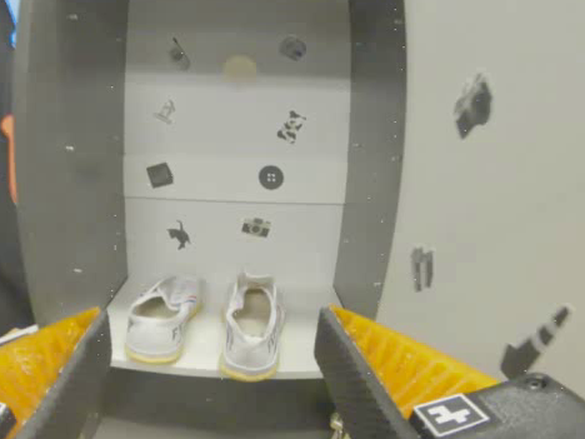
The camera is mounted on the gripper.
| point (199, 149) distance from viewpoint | 586 mm |
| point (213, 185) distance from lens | 605 mm |
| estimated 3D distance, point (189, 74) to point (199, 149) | 133 mm |
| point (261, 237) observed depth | 640 mm |
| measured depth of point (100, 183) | 496 mm |
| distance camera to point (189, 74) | 551 mm |
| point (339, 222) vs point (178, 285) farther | point (339, 222) |
